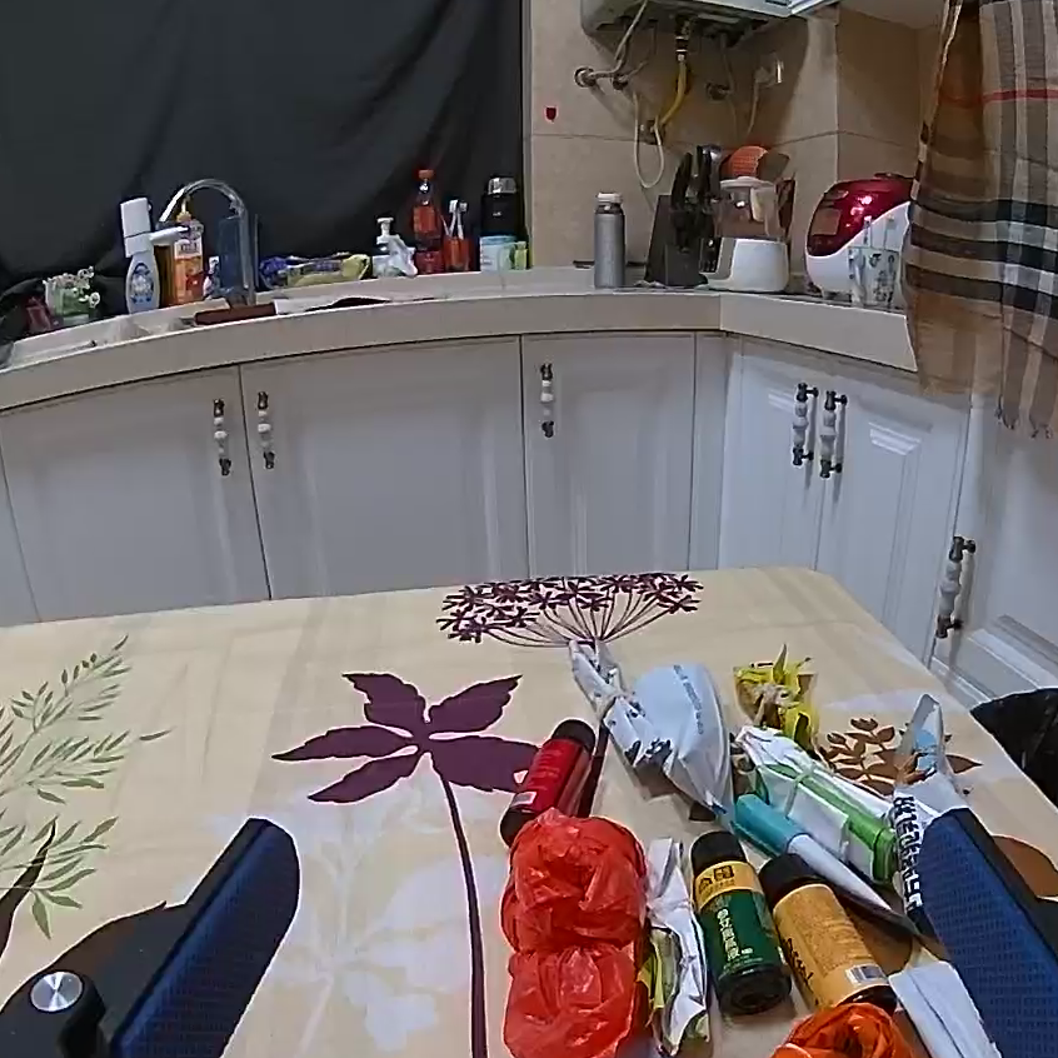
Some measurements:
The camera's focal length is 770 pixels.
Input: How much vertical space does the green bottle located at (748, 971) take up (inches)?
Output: 0.9 inches
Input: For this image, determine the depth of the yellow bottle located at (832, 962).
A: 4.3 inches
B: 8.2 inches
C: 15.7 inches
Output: B
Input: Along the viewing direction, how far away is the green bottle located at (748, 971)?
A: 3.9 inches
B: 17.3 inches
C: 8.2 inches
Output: C
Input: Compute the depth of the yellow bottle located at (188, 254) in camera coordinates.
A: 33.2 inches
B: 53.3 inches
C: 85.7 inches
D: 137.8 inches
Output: B
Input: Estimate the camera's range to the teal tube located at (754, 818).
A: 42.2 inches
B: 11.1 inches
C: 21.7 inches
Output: B
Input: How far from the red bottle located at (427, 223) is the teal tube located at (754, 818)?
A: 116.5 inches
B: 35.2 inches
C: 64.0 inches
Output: C
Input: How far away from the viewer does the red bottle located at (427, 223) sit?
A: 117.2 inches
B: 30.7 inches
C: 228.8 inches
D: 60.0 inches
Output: D
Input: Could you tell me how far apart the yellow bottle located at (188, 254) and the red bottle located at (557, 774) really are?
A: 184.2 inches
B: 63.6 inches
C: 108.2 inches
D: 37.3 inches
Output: B
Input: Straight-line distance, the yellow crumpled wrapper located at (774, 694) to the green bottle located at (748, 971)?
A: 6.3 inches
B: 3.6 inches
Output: A
